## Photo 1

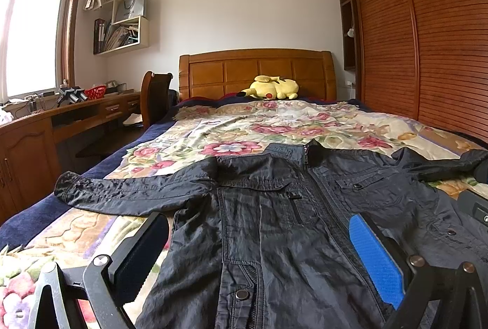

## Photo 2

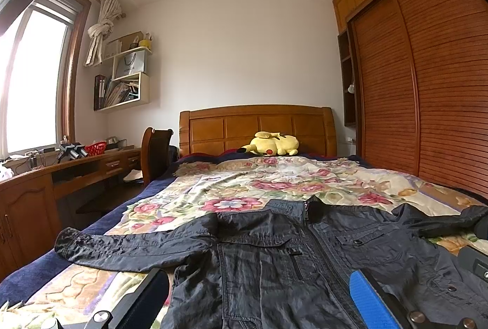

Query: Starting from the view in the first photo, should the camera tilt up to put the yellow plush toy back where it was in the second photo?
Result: Yes
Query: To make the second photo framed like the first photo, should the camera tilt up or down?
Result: Down
